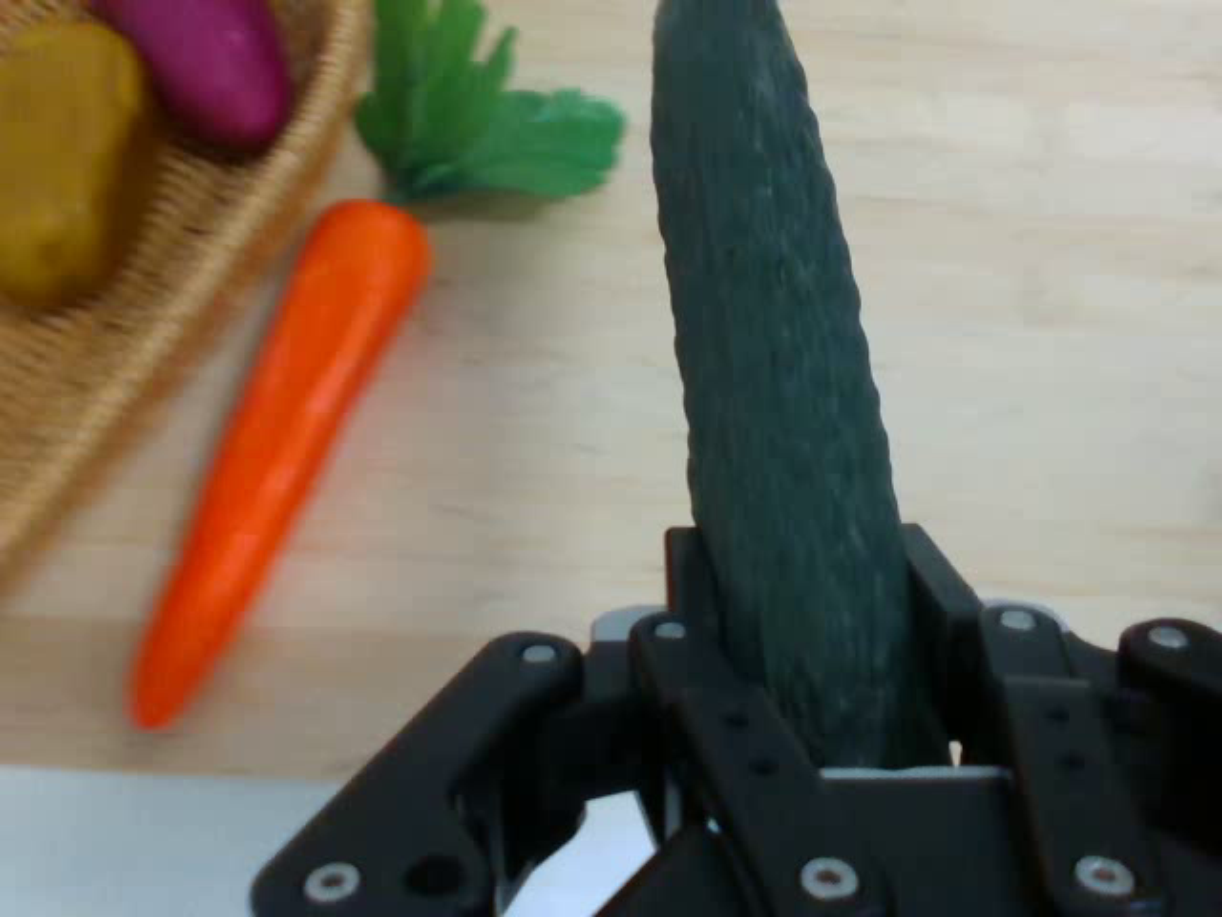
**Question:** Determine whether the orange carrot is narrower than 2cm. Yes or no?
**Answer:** No

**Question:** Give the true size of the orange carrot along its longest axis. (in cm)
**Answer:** 17.6

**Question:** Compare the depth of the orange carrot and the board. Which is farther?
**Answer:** board

